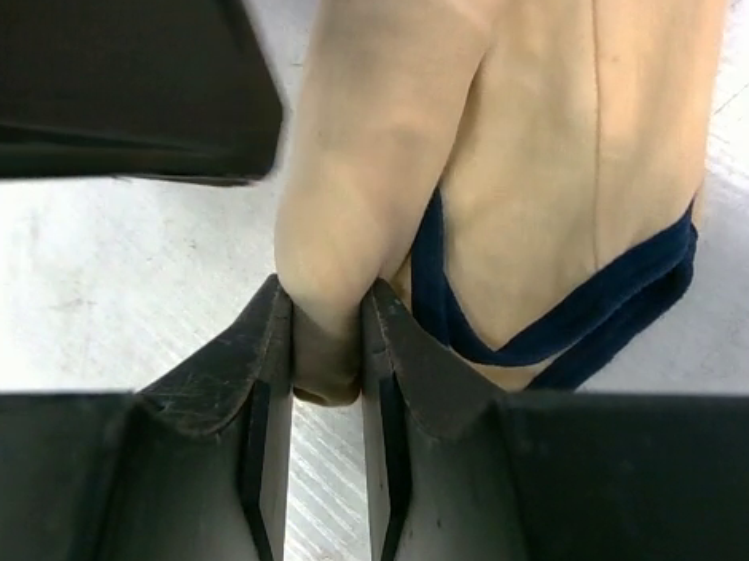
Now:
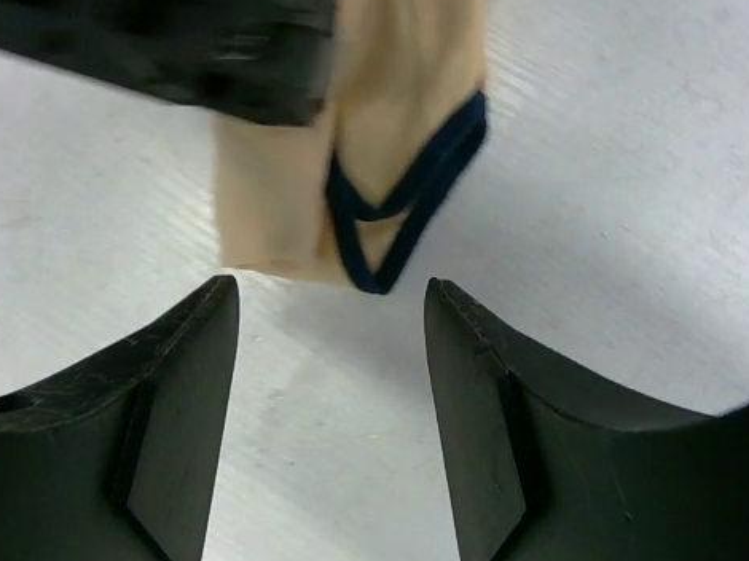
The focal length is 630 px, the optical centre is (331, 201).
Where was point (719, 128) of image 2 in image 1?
out of view
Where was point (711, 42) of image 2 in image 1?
out of view
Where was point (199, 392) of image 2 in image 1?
on the gripper
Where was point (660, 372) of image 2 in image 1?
out of view
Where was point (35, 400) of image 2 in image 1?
on the gripper
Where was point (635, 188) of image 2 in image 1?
out of view
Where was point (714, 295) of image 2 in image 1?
out of view
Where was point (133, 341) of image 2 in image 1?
on the gripper
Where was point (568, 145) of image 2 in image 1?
out of view
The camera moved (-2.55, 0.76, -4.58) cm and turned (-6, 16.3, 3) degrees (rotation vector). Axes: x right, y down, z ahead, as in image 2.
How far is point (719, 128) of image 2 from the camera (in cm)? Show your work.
Match in image 1: out of view, so can't triangulate
Estimated depth ≈ 18.0 cm
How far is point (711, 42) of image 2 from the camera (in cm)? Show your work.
Match in image 1: out of view, so can't triangulate
Estimated depth ≈ 17.8 cm
